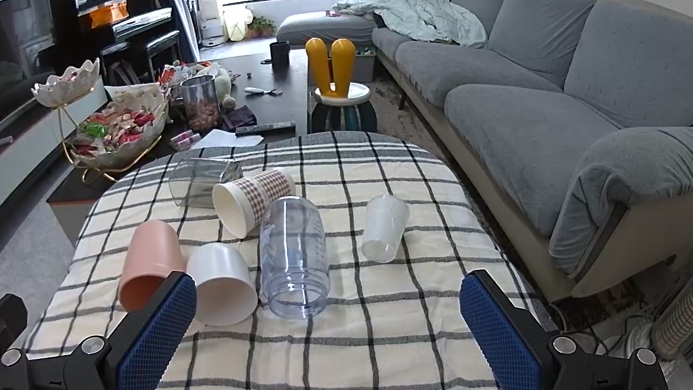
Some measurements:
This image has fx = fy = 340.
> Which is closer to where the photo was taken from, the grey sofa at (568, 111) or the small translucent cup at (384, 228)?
small translucent cup
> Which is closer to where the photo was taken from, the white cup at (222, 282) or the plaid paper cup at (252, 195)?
white cup
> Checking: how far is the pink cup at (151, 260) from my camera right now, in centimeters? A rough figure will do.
29
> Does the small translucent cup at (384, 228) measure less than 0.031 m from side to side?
no
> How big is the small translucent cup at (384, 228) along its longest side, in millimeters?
78
